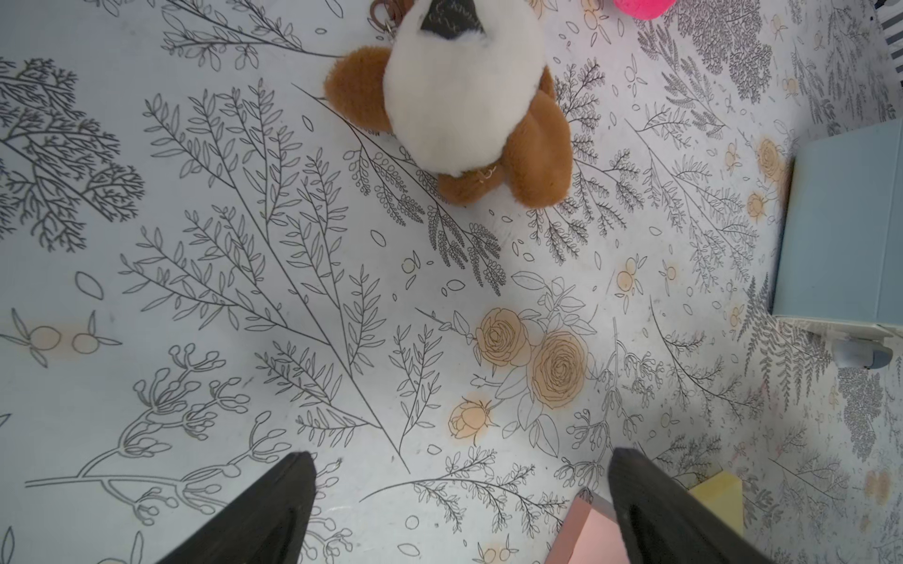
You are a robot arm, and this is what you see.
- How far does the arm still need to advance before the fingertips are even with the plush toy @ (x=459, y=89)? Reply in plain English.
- 6.2 centimetres or so.
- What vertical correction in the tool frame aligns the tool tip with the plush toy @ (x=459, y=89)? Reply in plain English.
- Shift 9.4 centimetres up to line up.
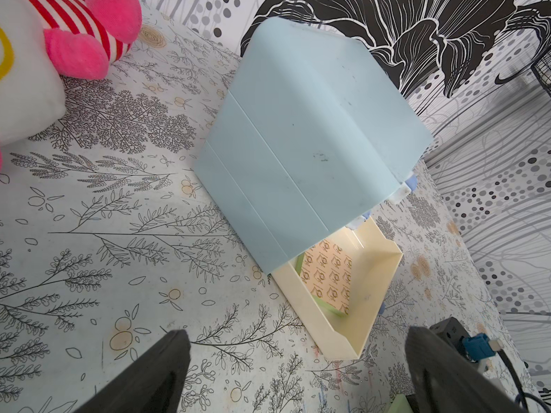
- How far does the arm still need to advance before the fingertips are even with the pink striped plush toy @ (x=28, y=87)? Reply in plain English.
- 10.3 centimetres or so.
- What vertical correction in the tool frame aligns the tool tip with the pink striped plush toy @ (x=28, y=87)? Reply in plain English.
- Shift 8.2 centimetres up to line up.
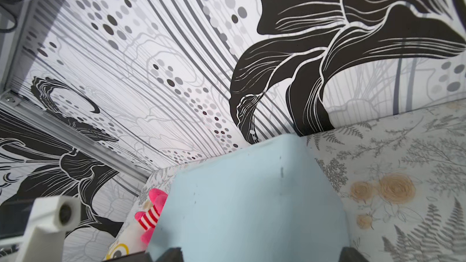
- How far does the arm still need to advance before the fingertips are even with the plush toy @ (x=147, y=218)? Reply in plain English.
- 25.4 centimetres or so.
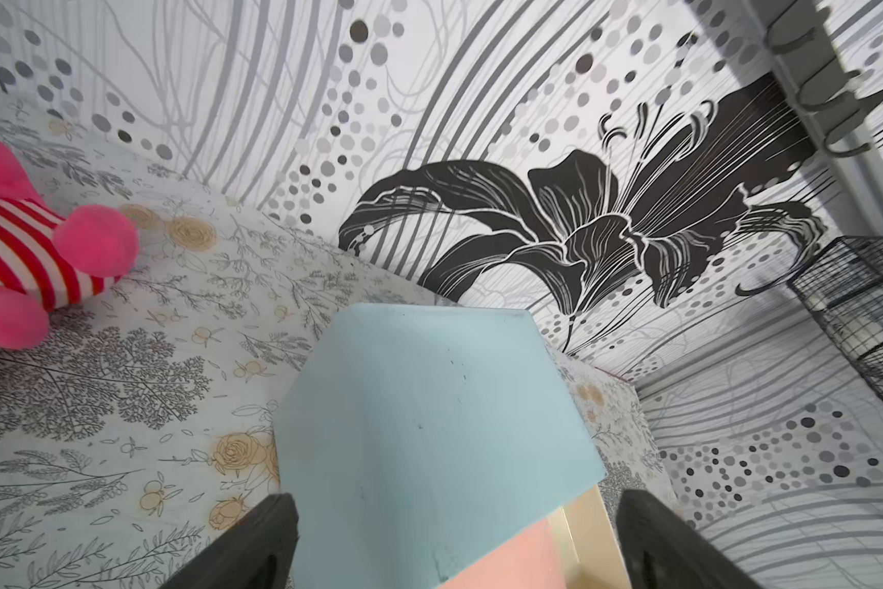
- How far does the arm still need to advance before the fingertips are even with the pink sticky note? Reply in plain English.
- 5.5 centimetres or so.
